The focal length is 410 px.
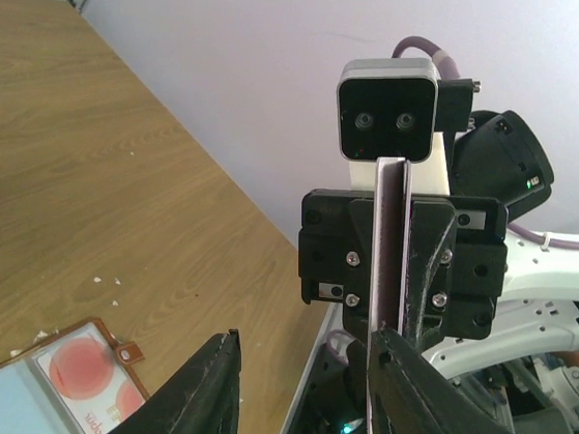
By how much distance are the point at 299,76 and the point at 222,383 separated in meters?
0.66

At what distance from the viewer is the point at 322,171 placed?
728 mm

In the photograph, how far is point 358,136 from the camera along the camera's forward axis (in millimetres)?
186

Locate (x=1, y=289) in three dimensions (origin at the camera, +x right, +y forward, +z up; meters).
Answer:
(-0.253, 0.361, -0.064)

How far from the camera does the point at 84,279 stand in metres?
0.42

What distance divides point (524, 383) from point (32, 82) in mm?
1465

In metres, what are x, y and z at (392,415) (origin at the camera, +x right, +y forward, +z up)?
(0.019, 0.077, -0.038)

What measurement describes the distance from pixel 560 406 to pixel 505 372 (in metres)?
0.17

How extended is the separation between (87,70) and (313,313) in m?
0.52

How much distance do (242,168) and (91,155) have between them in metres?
0.29

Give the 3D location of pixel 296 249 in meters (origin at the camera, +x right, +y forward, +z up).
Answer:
(0.014, 0.756, -0.059)

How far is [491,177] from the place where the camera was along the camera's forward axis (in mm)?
251

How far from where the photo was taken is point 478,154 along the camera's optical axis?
0.26m

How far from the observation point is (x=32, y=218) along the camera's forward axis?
42.1 centimetres

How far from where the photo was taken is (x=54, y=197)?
0.45m

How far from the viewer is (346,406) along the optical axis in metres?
0.50

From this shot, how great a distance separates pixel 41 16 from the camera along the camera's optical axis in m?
0.63

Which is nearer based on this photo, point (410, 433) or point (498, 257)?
point (410, 433)

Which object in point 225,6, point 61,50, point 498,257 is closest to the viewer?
point 498,257

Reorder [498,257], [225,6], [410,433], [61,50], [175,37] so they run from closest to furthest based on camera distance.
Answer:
[410,433], [498,257], [61,50], [225,6], [175,37]

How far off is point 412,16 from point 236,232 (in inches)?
16.85

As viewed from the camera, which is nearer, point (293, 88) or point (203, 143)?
point (293, 88)

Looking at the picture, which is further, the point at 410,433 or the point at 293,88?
the point at 293,88
